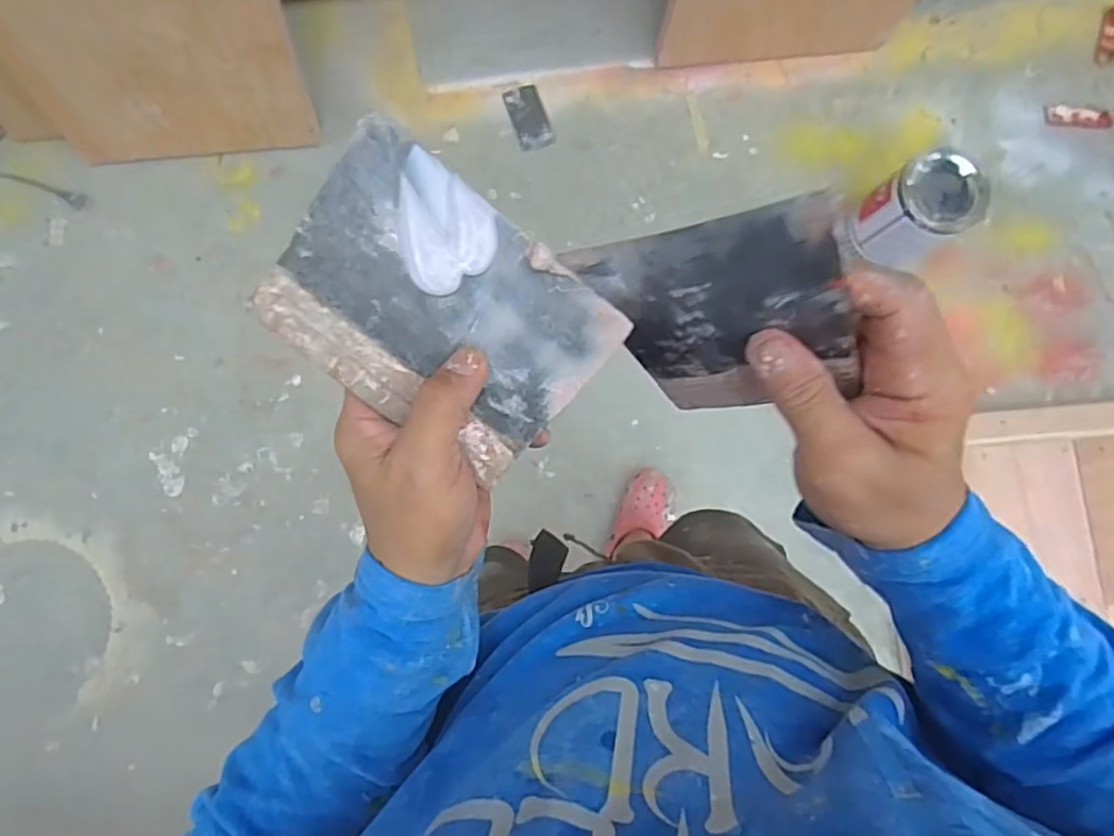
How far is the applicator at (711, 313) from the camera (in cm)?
26.1
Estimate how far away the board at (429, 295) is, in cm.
28.1
